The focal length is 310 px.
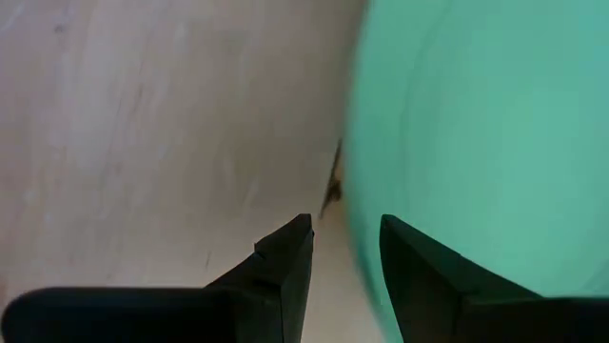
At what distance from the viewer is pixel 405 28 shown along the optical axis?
0.390 ft

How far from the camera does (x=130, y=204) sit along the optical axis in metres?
0.099

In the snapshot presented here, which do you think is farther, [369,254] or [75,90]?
[369,254]

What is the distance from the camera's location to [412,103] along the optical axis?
0.408 ft

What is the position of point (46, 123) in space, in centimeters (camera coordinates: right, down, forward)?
(-7.5, -1.5, 8.7)

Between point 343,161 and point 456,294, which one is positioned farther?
point 343,161

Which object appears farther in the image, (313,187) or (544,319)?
(313,187)

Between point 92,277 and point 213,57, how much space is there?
0.267 ft

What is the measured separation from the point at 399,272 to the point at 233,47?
8.6 centimetres

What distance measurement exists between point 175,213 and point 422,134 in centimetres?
10.0

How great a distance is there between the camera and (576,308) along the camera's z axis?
34mm

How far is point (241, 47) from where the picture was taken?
0.335ft

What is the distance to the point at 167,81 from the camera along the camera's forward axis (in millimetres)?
96

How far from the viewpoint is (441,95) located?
0.127m

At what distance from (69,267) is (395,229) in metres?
0.101

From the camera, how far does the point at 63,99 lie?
0.087m

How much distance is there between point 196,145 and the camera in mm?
103

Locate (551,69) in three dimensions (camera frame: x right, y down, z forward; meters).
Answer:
(0.112, -0.049, 0.140)

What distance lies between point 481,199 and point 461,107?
4.4cm

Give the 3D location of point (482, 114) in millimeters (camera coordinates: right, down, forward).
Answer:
(77, -26, 134)

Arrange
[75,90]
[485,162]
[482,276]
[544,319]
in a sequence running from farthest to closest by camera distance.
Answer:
[485,162], [75,90], [482,276], [544,319]

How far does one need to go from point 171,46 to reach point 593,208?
214mm

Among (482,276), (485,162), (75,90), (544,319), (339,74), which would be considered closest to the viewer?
(544,319)
